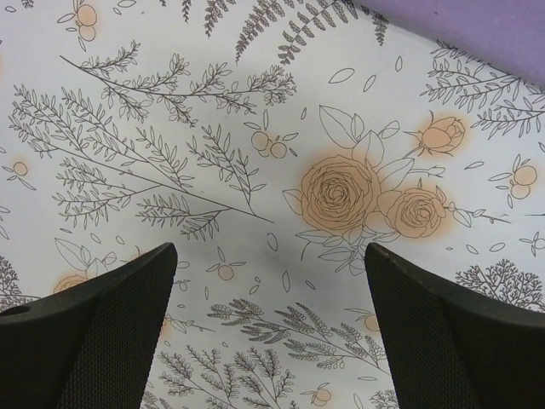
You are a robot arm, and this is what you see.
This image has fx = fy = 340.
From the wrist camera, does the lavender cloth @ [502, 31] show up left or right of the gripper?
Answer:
The answer is right.
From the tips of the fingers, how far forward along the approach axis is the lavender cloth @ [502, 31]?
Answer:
It's 2.7 inches.
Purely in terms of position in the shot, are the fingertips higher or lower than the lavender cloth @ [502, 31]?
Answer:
In the shot, the fingertips appear lower than the lavender cloth @ [502, 31].
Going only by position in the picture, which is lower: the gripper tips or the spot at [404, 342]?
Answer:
The spot at [404, 342] is lower in the picture.
